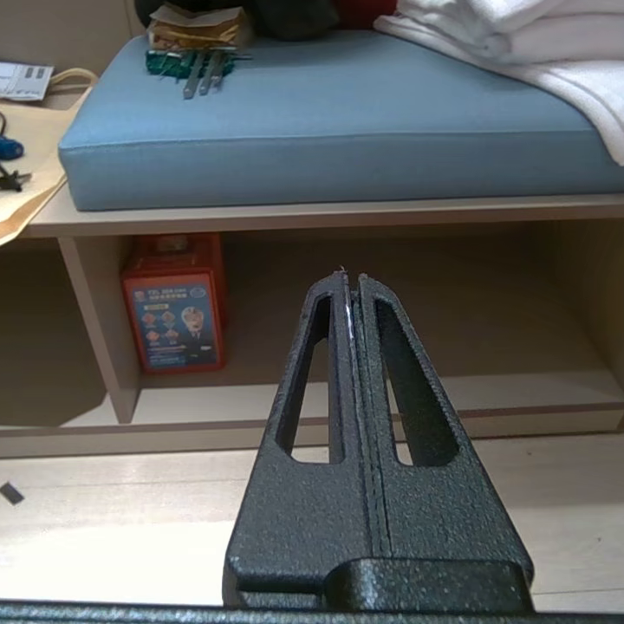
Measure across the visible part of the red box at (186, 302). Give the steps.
True size ~ 13.8 cm
Edge pixels: (127, 306), (222, 301)
Size in pixels = sqrt((222 - 127)**2 + (306 - 301)**2) = 95 px
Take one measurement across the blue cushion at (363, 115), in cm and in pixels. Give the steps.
True size ~ 55.8 cm
Edge pixels: (71, 125), (574, 108)
Size in pixels = sqrt((574 - 71)**2 + (125 - 108)**2) = 503 px
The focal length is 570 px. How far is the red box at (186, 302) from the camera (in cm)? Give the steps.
Distance = focal length * true size / size in pixels = 570 * 13.8 / 95 = 82.8 cm
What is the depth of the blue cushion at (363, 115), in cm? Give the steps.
Distance = focal length * true size / size in pixels = 570 * 55.8 / 503 = 63.2 cm
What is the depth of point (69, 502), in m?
0.815
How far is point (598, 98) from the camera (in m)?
0.619
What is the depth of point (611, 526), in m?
0.784
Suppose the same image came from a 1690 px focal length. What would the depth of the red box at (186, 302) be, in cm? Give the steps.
Distance = focal length * true size / size in pixels = 1690 * 13.8 / 95 = 245.5 cm
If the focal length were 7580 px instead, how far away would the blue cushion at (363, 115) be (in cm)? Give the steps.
Distance = focal length * true size / size in pixels = 7580 * 55.8 / 503 = 840.9 cm
